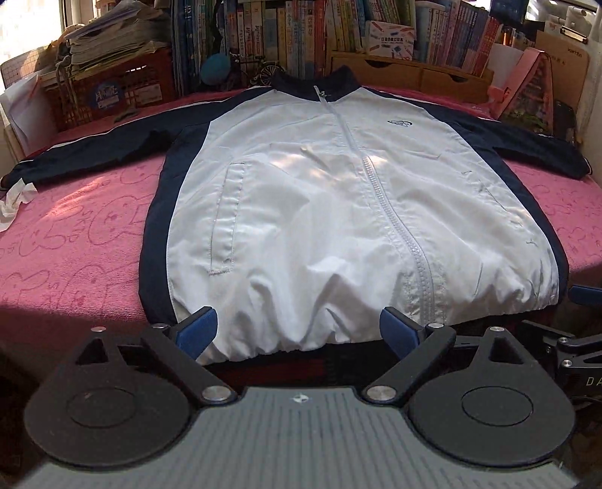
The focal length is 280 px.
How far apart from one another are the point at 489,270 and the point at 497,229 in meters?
0.060

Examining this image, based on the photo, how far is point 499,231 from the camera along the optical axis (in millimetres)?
219

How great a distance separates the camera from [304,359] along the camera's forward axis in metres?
0.169

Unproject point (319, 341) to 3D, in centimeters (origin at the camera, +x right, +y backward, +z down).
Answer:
(1.2, -16.7, 6.0)

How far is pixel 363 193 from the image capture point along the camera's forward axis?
0.862 ft

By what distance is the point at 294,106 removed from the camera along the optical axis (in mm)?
439

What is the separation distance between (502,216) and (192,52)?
0.660 metres

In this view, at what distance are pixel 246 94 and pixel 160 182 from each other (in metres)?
0.308

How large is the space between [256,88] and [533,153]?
57.4 cm

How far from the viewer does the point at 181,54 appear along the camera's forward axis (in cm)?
49.1

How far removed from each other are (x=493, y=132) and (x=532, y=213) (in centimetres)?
26.0

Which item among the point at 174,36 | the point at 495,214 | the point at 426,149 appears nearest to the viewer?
the point at 495,214

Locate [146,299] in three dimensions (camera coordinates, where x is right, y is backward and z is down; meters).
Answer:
(-0.110, -0.177, 0.039)

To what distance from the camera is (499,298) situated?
0.593 feet

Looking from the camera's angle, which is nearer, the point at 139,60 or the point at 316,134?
the point at 316,134

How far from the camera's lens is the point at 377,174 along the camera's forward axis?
283mm

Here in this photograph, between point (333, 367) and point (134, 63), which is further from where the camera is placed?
point (134, 63)

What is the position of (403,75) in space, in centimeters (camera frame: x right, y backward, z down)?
(26.0, -58.5, -42.5)

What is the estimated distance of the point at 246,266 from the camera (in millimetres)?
186

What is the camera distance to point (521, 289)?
183 mm

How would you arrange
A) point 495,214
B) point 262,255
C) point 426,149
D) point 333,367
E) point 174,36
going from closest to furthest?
1. point 333,367
2. point 262,255
3. point 495,214
4. point 426,149
5. point 174,36

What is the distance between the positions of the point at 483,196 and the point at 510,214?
39 mm

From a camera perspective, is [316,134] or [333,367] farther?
[316,134]
